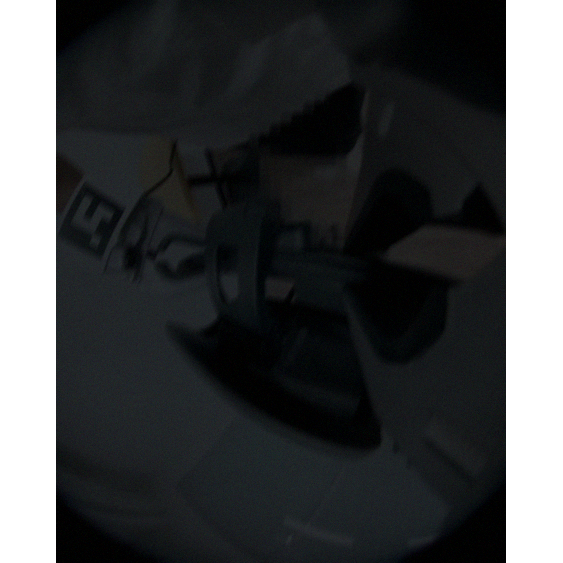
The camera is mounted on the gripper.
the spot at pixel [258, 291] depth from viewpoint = 11.2 cm
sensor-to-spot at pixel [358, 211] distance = 7.5 cm
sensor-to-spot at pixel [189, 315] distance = 100.6 cm
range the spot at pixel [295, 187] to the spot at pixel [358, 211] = 108.4 cm
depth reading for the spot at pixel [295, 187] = 91.9 cm
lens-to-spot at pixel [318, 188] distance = 85.3 cm
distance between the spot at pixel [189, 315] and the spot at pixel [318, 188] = 143.4 cm
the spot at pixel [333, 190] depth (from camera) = 81.2 cm
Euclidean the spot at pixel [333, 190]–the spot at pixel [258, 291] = 103.0 cm
